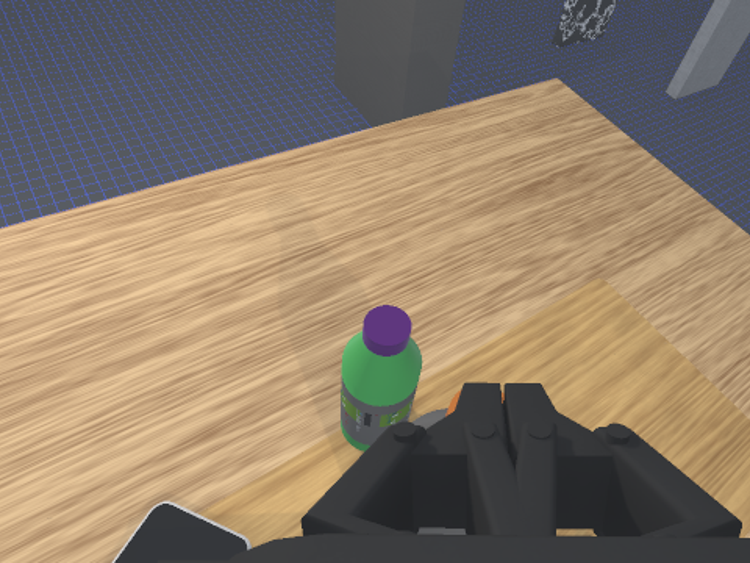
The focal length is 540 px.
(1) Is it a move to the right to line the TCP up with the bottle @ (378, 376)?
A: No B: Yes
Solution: A
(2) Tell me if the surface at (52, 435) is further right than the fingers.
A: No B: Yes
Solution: A
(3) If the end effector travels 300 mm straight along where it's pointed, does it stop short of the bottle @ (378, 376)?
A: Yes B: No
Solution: B
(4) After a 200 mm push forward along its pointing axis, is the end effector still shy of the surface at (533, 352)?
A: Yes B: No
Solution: A
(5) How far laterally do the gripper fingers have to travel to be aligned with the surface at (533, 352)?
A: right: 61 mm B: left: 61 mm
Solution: A
